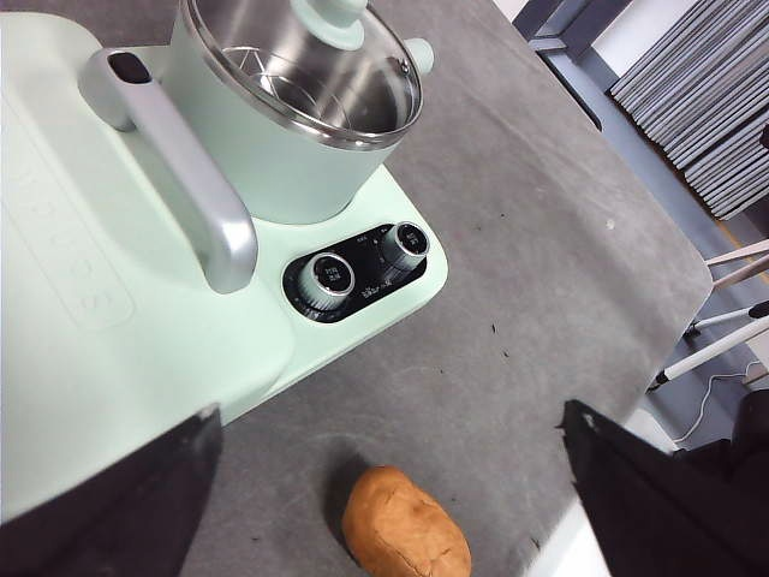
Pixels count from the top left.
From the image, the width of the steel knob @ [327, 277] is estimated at 1.3 inches.
